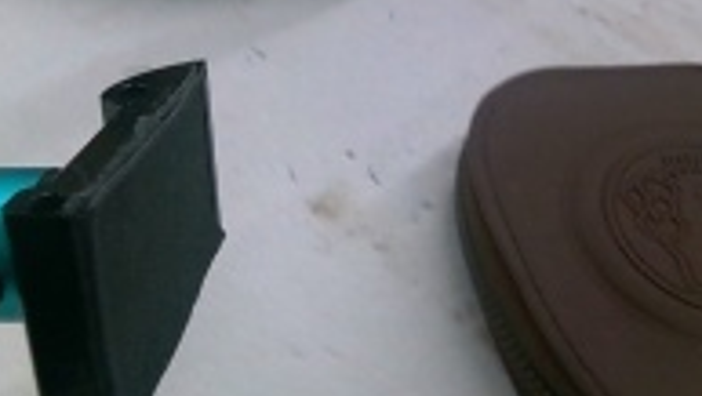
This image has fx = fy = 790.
Let me know the depth of the pouch @ (623, 270). Use millimetres. -> 160 mm
I want to know how far the point at (667, 49) is from the camera. Use millimetres. -> 253 mm
Distance between the point at (256, 310) and the pouch @ (623, 270) please
Use millimetres. -> 79 mm
Of the point at (438, 78) and the point at (601, 107), is the latter farther from the camera? Answer yes or no. -> No
Camera-wise, the point at (9, 198) or the point at (256, 310), which is closer? -> The point at (9, 198)
Of the point at (165, 303) and the point at (45, 139), is the latter farther from the camera? Answer yes or no. -> Yes
How distant is the point at (438, 78) from the point at (45, 139), in millimetres? -> 109 mm
Measure the point at (165, 303) to the point at (667, 49), straight line. Use millimetres. -> 213 mm
